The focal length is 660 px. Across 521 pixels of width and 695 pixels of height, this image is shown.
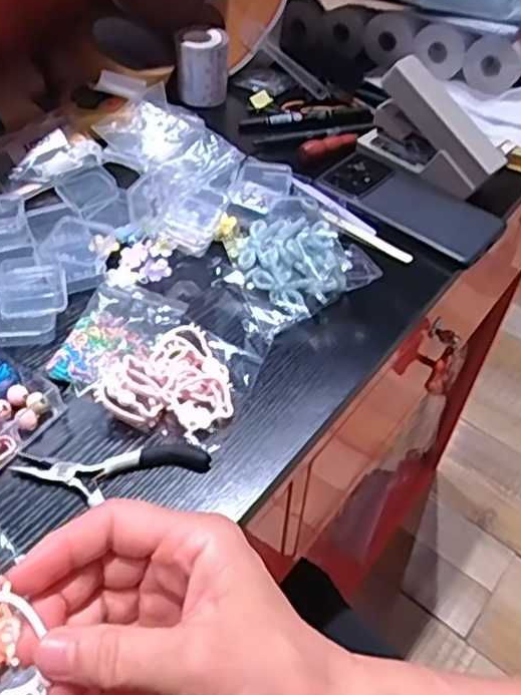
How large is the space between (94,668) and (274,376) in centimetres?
24.3

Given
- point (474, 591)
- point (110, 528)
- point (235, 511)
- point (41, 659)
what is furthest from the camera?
point (474, 591)

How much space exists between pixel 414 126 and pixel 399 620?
0.825 m

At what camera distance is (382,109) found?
60.6 cm

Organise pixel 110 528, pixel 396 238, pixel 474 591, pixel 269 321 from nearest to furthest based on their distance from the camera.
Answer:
1. pixel 110 528
2. pixel 269 321
3. pixel 396 238
4. pixel 474 591

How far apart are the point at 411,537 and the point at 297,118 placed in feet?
2.633

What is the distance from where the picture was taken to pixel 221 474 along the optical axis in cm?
40.7

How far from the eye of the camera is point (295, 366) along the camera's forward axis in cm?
46.5

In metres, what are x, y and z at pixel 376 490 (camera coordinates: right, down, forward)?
(0.207, 0.255, 1.183)

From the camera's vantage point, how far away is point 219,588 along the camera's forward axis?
265 mm

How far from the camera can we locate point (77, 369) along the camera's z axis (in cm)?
43.2

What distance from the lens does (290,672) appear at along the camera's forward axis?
0.252 metres

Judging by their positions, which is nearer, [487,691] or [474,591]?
[487,691]

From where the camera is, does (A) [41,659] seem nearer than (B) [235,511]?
Yes

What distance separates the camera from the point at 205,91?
2.170 feet

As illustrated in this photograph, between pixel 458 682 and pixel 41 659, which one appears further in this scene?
pixel 458 682

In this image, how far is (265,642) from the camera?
0.832 ft

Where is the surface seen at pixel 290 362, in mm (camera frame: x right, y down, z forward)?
(21, 11, 468)

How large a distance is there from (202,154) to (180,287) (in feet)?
0.480

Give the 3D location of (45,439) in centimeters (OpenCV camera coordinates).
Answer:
(-13.5, 5.8, 41.4)

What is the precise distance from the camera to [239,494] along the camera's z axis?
1.314ft

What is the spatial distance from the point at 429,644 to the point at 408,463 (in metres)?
0.304

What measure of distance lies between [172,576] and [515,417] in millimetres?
1181
